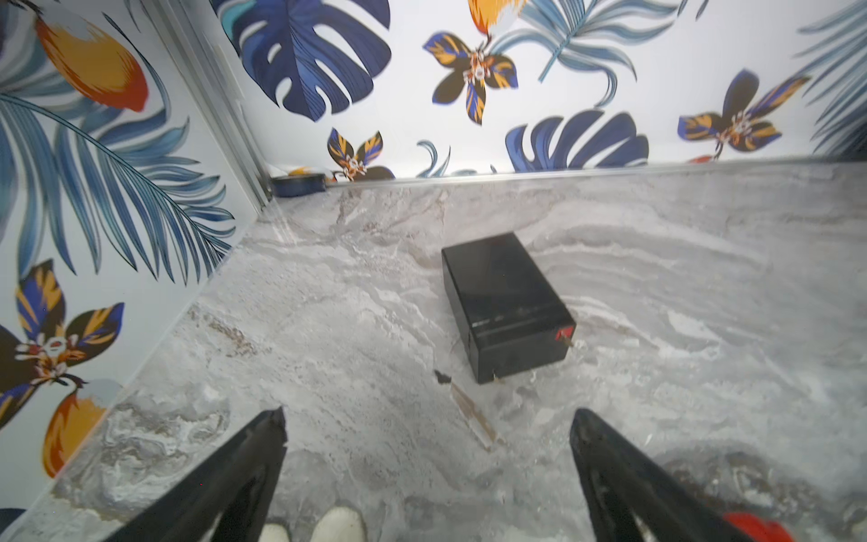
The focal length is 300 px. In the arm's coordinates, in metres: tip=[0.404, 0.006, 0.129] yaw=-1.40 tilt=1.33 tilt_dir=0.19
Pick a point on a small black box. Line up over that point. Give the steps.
Small black box: at (516, 322)
Going straight down, the gripper lands at: (446, 520)
Gap right in the picture ≈ 0.055 m
Gap up in the picture ≈ 0.090 m
Picture right, in the arm's axes = (cos(yaw), sin(yaw)) = (cos(-1.40), sin(-1.40)) = (0.170, -0.985)
Picture up, in the arm's axes = (-sin(yaw), cos(yaw)) = (0.985, 0.170)
Move = gap right · picture right + gap up · picture up = 0.055 · (0.170, -0.985) + 0.090 · (0.985, 0.170) = (0.098, -0.039) m
Target = tip + move = (0.404, 0.006) + (0.098, -0.039) = (0.502, -0.033) m
Length of the move = √(0.098² + (-0.039)²) = 0.105 m
Lined up before the move (within 0.02 m)? 0.105 ≥ 0.02, so no
